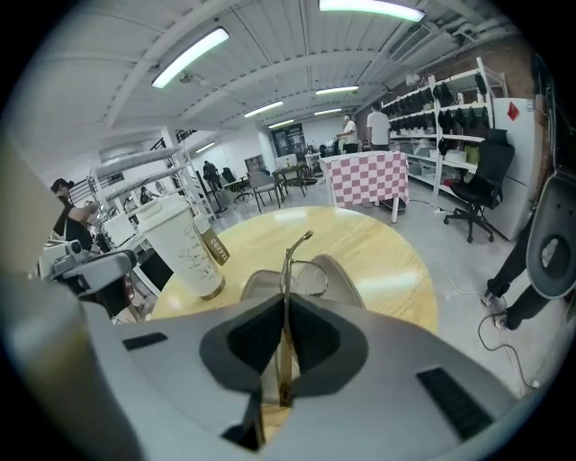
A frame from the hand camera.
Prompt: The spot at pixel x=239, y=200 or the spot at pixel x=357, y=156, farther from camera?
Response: the spot at pixel x=239, y=200

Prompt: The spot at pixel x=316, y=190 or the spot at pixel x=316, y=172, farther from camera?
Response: the spot at pixel x=316, y=172

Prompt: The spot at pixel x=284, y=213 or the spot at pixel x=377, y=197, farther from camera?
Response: the spot at pixel x=377, y=197

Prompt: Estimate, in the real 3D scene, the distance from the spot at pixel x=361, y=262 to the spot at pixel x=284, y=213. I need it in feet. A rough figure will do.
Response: roughly 1 foot

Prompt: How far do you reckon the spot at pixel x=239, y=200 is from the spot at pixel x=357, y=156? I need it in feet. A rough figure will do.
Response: roughly 13 feet

